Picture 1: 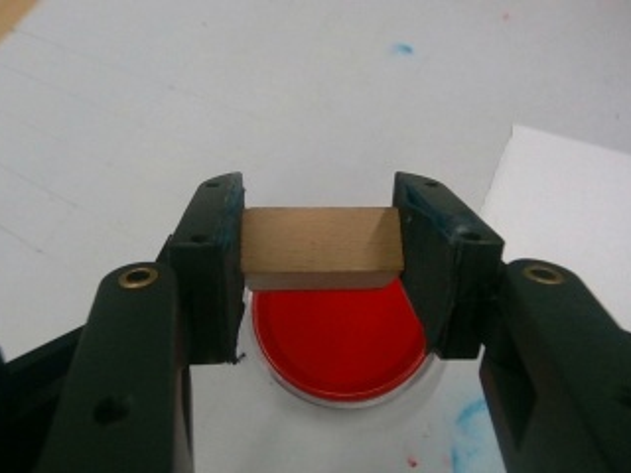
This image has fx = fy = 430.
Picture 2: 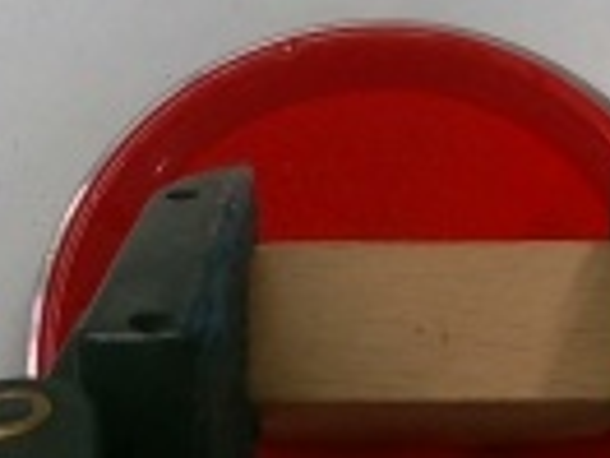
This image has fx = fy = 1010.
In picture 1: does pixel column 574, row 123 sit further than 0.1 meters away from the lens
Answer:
yes
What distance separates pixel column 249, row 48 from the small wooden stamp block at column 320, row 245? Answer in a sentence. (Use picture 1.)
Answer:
The actual distance between pixel column 249, row 48 and the small wooden stamp block at column 320, row 245 is close to 0.205 meters.
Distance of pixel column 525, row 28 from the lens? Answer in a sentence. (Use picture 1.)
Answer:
From where the picture was taken, pixel column 525, row 28 is about 0.239 meters away.
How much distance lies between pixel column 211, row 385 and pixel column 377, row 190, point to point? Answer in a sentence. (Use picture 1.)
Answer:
Measured in 3D, the distance from pixel column 211, row 385 to pixel column 377, row 190 is 0.117 meters.
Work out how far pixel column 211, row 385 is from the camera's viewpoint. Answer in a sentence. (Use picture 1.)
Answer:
The camera is separated from pixel column 211, row 385 by 0.180 meters.
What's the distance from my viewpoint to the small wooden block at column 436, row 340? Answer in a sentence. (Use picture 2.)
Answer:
The range from the camera to the small wooden block at column 436, row 340 is 0.087 meters.
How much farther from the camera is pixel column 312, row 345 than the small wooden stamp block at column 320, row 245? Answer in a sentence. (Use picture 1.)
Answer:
Along the optical axis, pixel column 312, row 345 lies beyond the small wooden stamp block at column 320, row 245 by 0.072 meters.
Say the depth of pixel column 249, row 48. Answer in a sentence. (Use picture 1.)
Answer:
The depth of pixel column 249, row 48 is 0.260 meters.
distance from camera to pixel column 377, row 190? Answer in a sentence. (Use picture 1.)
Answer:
The distance between the lens and pixel column 377, row 190 is 0.209 meters.
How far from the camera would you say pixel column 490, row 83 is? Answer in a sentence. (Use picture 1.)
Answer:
In camera coordinates, pixel column 490, row 83 has a depth of 0.227 meters.
